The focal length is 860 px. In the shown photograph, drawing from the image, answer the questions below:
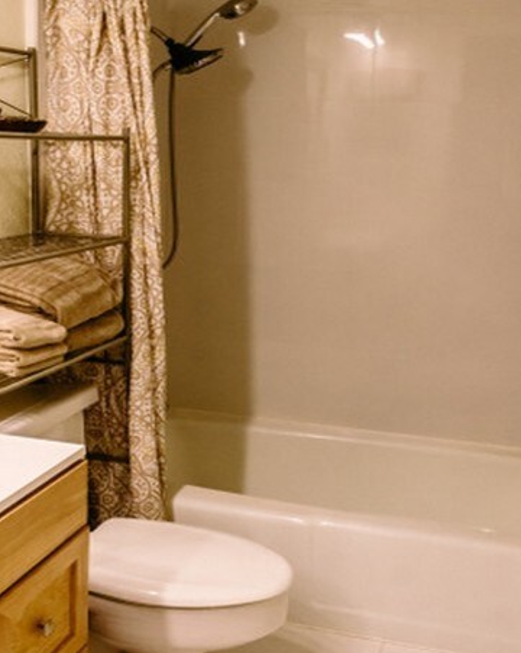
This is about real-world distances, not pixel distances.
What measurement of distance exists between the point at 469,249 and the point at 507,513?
0.88m

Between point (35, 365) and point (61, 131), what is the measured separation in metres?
0.70

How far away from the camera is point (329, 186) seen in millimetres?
2979

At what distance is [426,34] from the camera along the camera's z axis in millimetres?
2791

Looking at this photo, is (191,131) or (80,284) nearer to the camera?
(80,284)

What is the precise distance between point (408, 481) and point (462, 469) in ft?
0.61

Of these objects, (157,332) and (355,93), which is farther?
(355,93)

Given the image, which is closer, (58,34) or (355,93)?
(58,34)

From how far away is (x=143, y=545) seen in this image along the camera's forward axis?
2038 mm

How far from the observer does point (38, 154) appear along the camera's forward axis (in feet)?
7.62

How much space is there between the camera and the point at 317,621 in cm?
240

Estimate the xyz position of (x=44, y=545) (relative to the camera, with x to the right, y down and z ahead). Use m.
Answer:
(-0.37, 0.37, 1.47)

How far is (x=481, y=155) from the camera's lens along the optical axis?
2805 millimetres

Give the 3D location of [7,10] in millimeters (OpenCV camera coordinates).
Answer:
(-632, -789, 2202)

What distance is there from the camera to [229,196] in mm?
3086

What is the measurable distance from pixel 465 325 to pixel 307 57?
1.05 metres

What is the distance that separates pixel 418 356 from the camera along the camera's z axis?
2980mm

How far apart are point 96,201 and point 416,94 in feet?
3.83

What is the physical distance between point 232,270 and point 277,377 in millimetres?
421

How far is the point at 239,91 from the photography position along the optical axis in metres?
3.02

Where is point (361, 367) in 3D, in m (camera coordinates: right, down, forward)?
(0.36, 0.14, 3.04)
